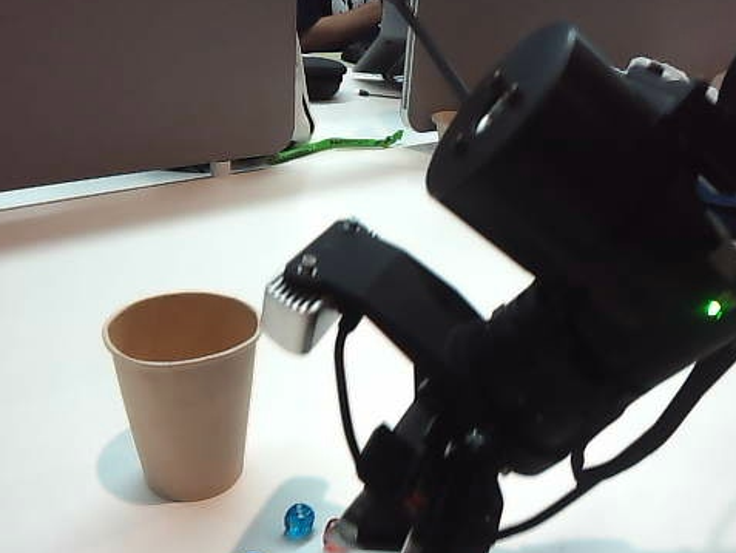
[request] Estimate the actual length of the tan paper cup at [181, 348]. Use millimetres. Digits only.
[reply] 108
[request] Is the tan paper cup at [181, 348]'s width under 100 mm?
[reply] Yes.
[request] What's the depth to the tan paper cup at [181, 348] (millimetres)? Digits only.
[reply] 390
